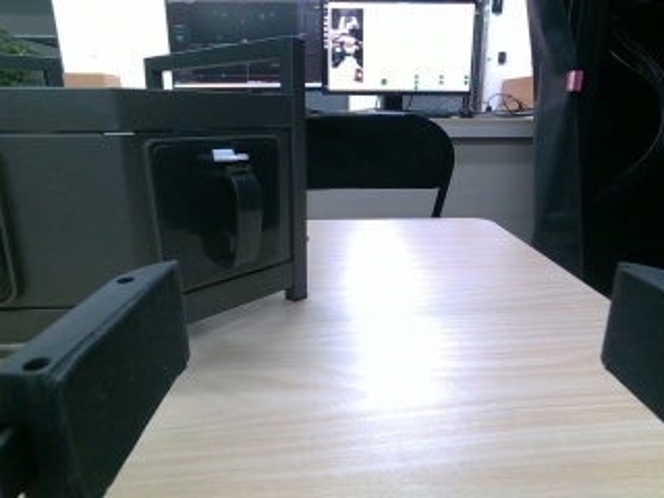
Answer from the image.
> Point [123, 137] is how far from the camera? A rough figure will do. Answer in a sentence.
From where the picture was taken, point [123, 137] is about 12 centimeters away.
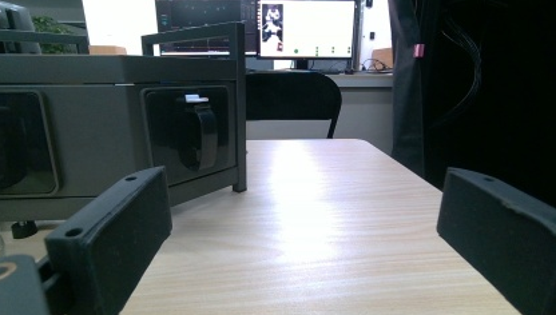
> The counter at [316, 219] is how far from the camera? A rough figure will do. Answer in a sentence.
From where the picture was taken, the counter at [316, 219] is about 15 centimeters away.
